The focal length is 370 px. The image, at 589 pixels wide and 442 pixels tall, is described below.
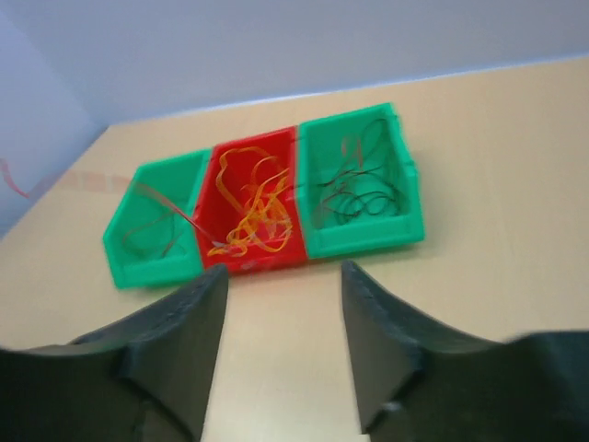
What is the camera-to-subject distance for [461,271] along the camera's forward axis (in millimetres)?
349

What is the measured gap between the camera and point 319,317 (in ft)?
1.186

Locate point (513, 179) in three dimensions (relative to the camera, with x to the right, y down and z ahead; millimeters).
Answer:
(245, -50, 405)

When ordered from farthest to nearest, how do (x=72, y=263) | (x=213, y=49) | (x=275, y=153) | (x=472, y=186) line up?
(x=213, y=49), (x=72, y=263), (x=275, y=153), (x=472, y=186)

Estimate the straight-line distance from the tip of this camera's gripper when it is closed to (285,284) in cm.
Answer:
25.7

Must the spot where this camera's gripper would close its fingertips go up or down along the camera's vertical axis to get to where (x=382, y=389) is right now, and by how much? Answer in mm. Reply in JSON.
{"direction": "down", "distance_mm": 19}

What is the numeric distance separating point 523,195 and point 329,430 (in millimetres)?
308

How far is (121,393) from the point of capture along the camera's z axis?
6.1cm

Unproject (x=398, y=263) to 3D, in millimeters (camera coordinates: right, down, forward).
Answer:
(106, 41, 376)

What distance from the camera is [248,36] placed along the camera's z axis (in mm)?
637

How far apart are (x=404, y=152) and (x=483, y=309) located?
167mm

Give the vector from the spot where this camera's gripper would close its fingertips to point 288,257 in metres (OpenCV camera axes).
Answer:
(-0.003, 0.016, 0.234)

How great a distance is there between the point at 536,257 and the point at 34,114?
36.70 inches

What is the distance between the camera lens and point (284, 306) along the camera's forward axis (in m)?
0.382

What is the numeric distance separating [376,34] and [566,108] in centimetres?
29.2

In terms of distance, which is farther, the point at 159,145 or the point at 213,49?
the point at 159,145

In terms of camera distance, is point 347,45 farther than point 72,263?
Yes

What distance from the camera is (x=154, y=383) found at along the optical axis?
0.075 meters

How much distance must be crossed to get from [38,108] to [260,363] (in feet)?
2.541

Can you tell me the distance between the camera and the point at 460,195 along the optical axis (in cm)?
41.2

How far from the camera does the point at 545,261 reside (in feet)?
1.080

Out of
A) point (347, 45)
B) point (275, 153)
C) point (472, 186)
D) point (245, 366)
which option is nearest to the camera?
point (245, 366)

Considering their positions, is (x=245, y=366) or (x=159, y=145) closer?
(x=245, y=366)

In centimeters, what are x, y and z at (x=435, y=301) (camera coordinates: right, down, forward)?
(12.9, 7.2, 33.6)

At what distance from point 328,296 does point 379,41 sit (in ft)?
1.440

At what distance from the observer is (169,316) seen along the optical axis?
3.56 inches

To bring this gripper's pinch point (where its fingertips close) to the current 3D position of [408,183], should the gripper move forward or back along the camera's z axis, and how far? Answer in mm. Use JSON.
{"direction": "forward", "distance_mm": 202}
